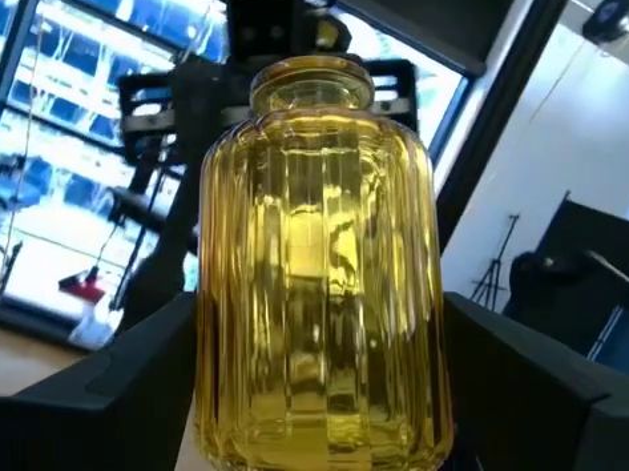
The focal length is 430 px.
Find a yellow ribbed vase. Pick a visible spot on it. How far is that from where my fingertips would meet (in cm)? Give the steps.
Where the fingertips would meet: at (317, 311), depth ≈ 11.0 cm
Yellow ribbed vase: at (315, 258), depth ≈ 8.9 cm
Ahead = object depth - fingertip depth = 8.9 - 11.0 = -2.1 cm
Right of the fingertips ≈ -0.2 cm
Down from the fingertips ≈ -1.4 cm
Total distance = √(ahead² + right² + down²) = √((-2.1)² + (-0.2)² + (-1.4)²) = 2.5 cm
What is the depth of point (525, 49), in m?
0.614
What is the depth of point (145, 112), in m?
0.261
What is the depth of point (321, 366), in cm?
8.5
